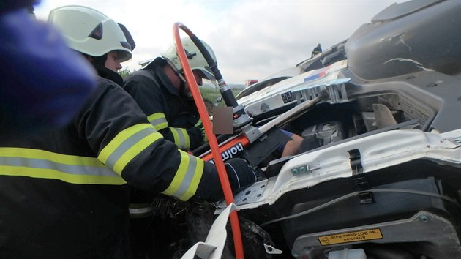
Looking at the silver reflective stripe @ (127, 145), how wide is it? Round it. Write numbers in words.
Two centimetres
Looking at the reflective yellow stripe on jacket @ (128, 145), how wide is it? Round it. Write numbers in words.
Seven centimetres
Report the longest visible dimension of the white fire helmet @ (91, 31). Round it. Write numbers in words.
Thirty-one centimetres
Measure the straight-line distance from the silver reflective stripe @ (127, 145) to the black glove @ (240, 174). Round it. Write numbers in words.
Thirty-seven centimetres
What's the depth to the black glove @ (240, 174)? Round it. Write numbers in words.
One hundred thirty-four centimetres
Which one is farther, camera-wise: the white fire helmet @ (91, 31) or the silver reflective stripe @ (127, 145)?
The white fire helmet
